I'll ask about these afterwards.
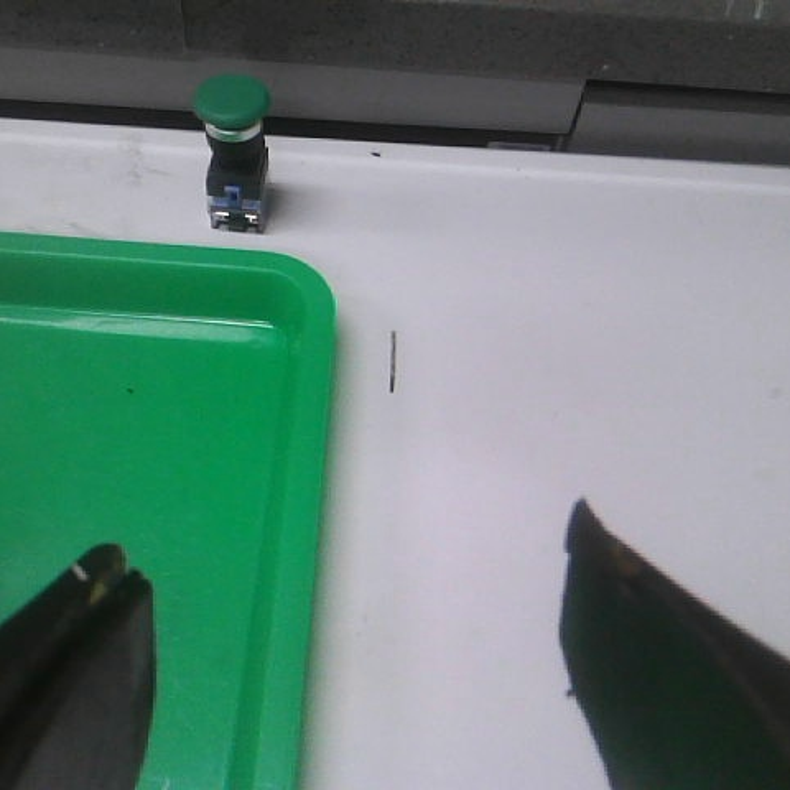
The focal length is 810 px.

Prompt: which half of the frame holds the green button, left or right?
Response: left

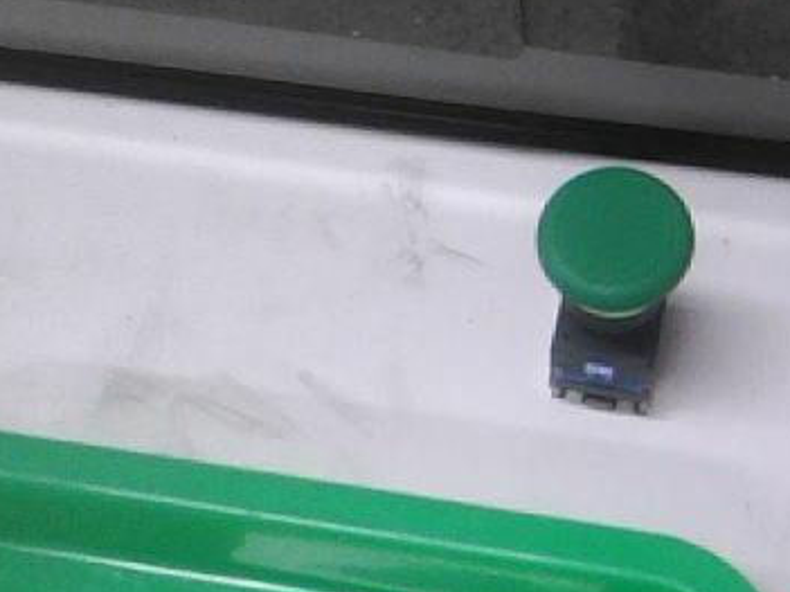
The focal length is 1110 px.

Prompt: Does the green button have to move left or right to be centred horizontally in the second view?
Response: left

